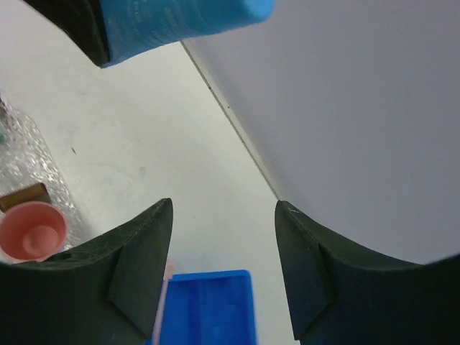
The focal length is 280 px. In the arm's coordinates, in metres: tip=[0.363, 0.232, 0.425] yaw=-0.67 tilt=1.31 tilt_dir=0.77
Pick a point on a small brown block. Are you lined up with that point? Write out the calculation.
Small brown block: at (34, 193)
Where the gripper would land if lowered straight down: (119, 267)
Offset right in the picture ~ -0.142 m
Offset up in the picture ~ 0.087 m
Picture right, in the arm's axes = (cos(yaw), sin(yaw)) = (cos(-0.67), sin(-0.67)) = (0.784, -0.621)
Picture up, in the arm's axes = (-sin(yaw), cos(yaw)) = (0.621, 0.784)
Move = offset right * picture right + offset up * picture up = -0.142 * (0.784, -0.621) + 0.087 * (0.621, 0.784) = (-0.057, 0.156) m
Target = tip + move = (0.363, 0.232) + (-0.057, 0.156) = (0.306, 0.388) m
Length of the move = sqrt((-0.057)**2 + 0.156**2) = 0.166 m
Lined up (within 0.02 m)? 0.166 >= 0.02, so no
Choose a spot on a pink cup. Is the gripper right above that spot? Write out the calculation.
Pink cup: at (34, 226)
Where the gripper would land if lowered straight down: (119, 267)
Offset right in the picture ~ -0.139 m
Offset up in the picture ~ 0.053 m
Picture right, in the arm's axes = (cos(yaw), sin(yaw)) = (cos(-0.67), sin(-0.67)) = (0.784, -0.621)
Picture up, in the arm's axes = (-sin(yaw), cos(yaw)) = (0.621, 0.784)
Move = offset right * picture right + offset up * picture up = -0.139 * (0.784, -0.621) + 0.053 * (0.621, 0.784) = (-0.076, 0.128) m
Target = tip + move = (0.363, 0.232) + (-0.076, 0.128) = (0.287, 0.360) m
Length of the move = sqrt((-0.076)**2 + 0.128**2) = 0.149 m
Lined up (within 0.02 m)? 0.149 >= 0.02, so no
